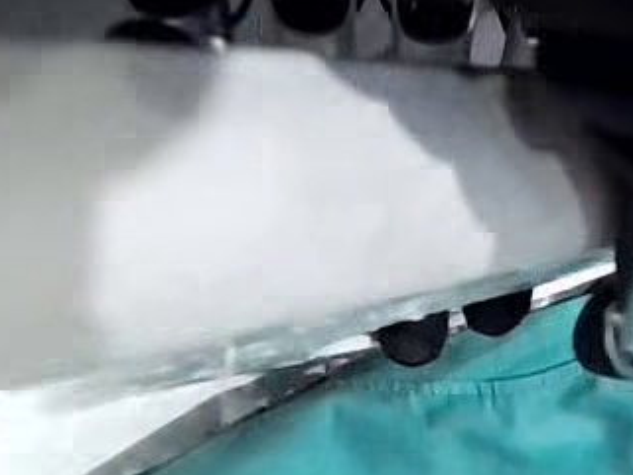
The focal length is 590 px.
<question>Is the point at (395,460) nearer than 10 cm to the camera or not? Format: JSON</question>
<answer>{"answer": false}</answer>
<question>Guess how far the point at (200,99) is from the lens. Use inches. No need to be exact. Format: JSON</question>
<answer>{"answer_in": 3}</answer>
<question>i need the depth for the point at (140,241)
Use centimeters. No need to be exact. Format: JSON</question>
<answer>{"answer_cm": 7}</answer>
